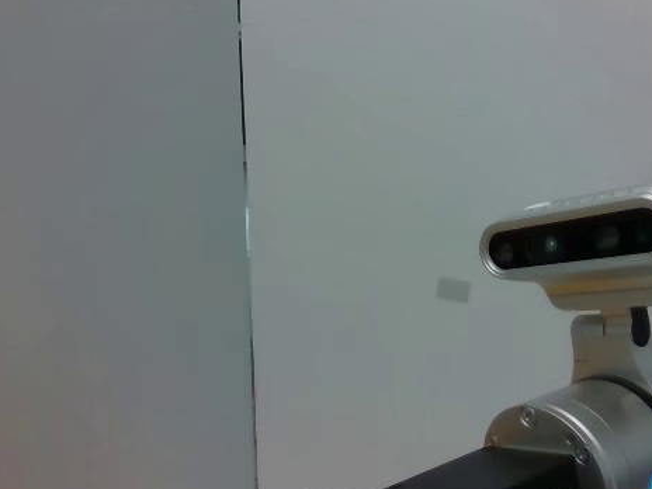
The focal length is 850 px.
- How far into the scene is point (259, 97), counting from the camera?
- 88.3 centimeters.
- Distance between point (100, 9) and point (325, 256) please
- 32.7 centimeters.
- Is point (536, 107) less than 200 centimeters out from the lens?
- Yes.
